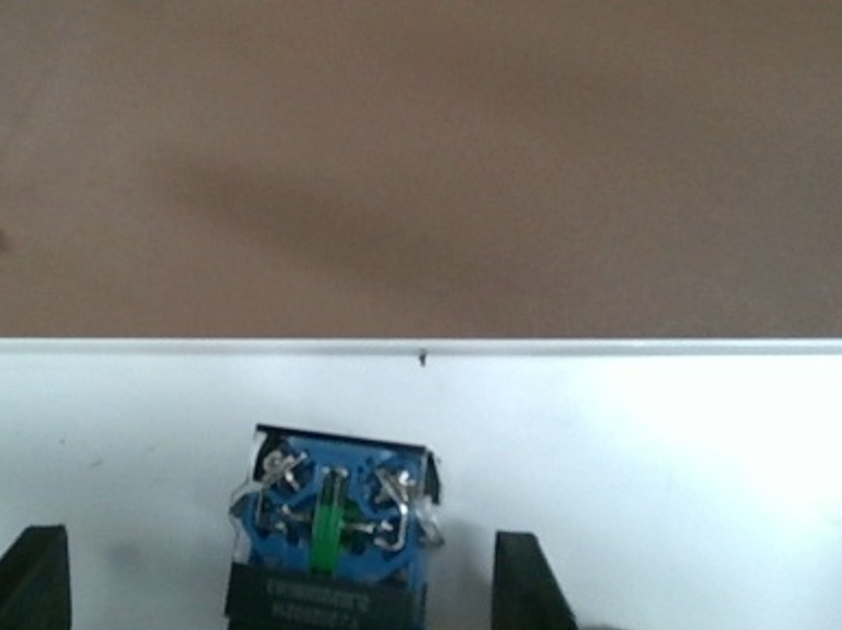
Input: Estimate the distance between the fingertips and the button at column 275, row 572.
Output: 1.1 cm
